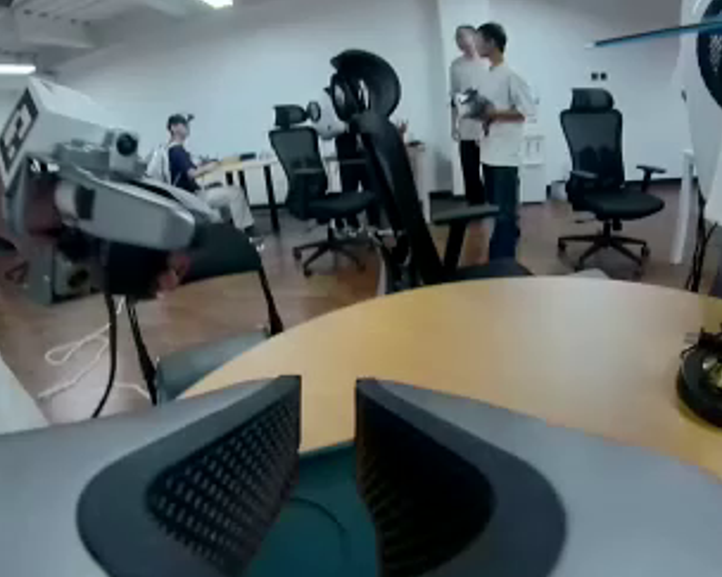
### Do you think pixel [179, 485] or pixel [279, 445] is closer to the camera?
Pixel [179, 485].

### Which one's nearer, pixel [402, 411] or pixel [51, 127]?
Pixel [402, 411].

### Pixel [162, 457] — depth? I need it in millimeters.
67 millimeters.

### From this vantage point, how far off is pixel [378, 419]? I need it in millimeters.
101 millimeters.

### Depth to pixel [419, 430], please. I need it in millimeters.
86 millimeters.

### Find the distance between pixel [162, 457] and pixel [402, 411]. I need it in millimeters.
57 millimeters.

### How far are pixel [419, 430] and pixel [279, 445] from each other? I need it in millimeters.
45 millimeters.

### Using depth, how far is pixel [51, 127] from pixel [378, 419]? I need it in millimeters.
263 millimeters.

